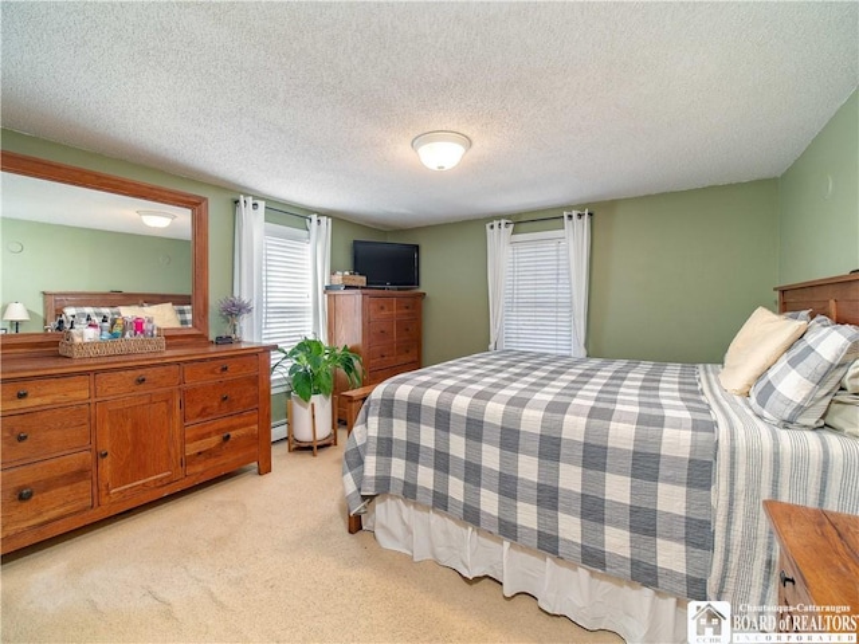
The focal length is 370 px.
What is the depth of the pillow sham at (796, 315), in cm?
195.7
